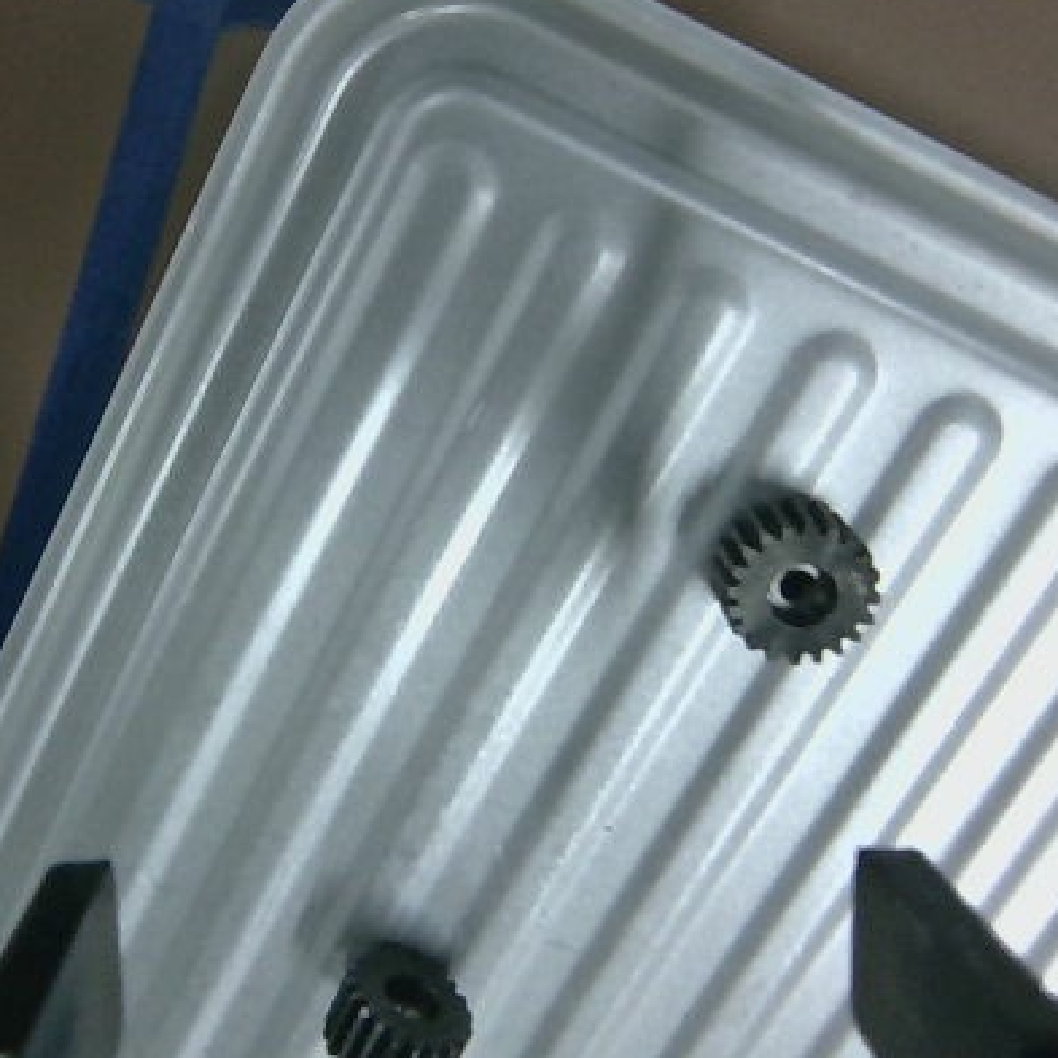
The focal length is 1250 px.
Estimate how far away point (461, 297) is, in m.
0.178
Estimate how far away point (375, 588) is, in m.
0.190
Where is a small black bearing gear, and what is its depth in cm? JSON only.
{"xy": [795, 572], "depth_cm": 17.6}
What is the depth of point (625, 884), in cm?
19.8
